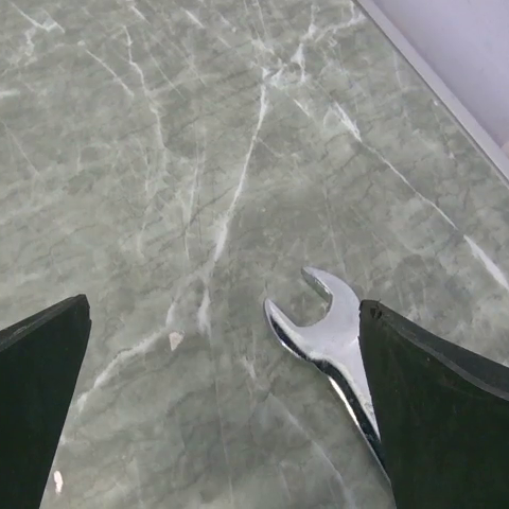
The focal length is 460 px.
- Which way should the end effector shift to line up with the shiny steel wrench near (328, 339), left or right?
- Right.
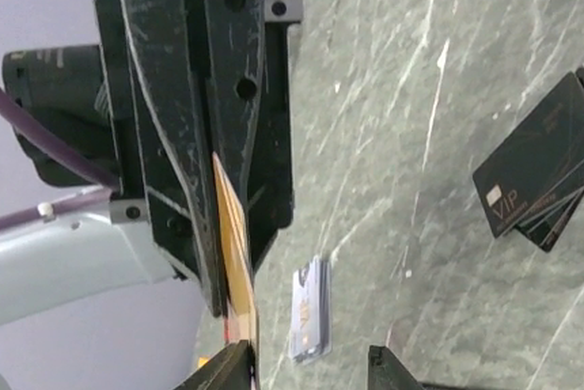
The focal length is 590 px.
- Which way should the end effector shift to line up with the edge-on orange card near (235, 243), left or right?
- Left.
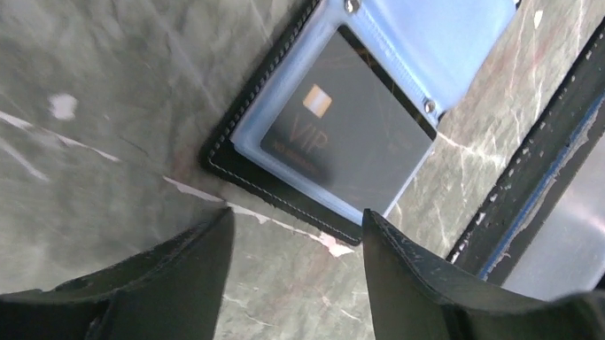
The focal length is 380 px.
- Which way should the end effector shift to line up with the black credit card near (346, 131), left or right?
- Right.
